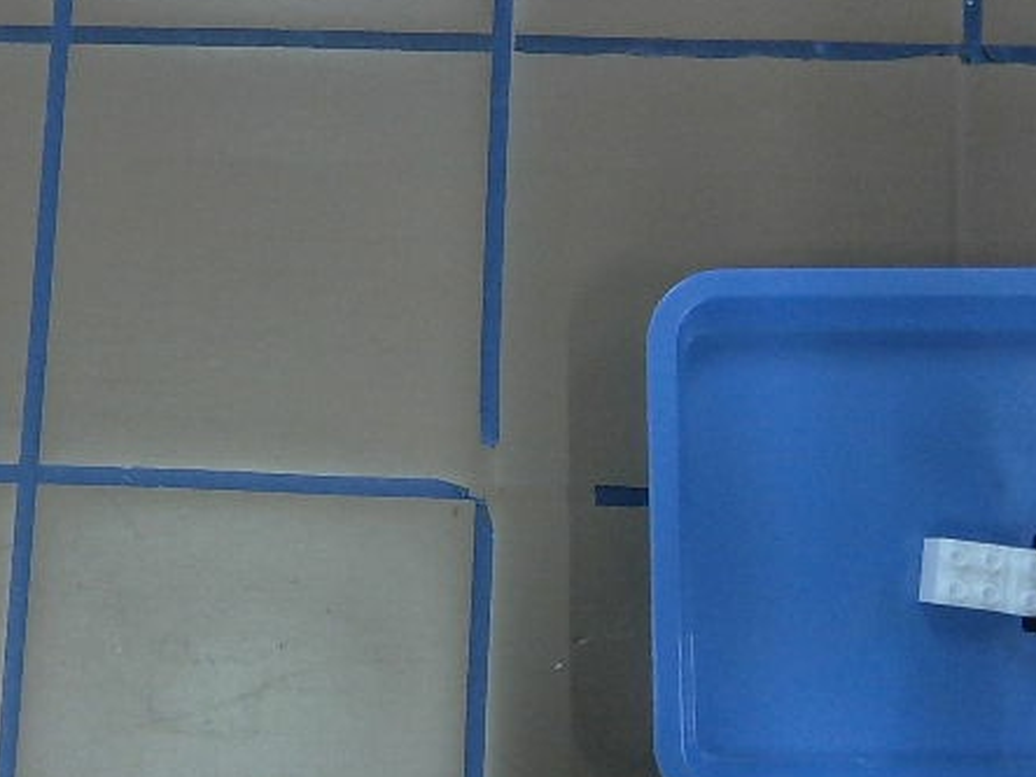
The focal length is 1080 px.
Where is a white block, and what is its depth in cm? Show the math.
Location: (964, 572)
Endpoints: (996, 610), (1004, 547)
Apparent size = sqrt((1004 - 996)^2 + (610 - 547)^2) = 64 px
Real size: about 3.0 cm
Distance = focal length * real size / apparent size = 1080 * 3.0 / 64 = 50.6 cm
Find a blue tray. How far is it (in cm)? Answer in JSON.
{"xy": [845, 418], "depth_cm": 54.9}
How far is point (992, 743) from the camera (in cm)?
53.2
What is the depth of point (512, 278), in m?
0.569
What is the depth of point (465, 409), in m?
0.564
